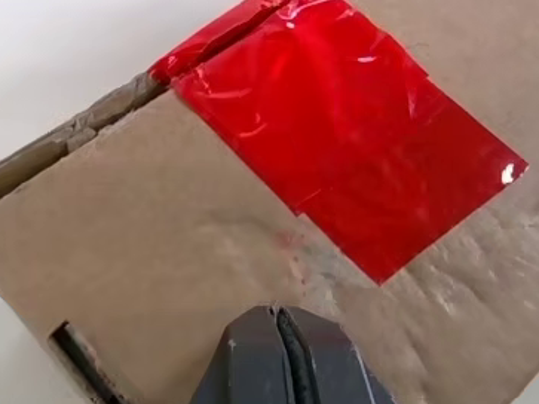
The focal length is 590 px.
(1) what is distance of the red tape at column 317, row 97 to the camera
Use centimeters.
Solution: 12.0 cm
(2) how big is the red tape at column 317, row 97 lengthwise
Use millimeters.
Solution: 65 mm
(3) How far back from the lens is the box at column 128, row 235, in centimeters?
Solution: 10.7 cm
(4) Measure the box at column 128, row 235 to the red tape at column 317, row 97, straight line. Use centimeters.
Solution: 4.9 cm
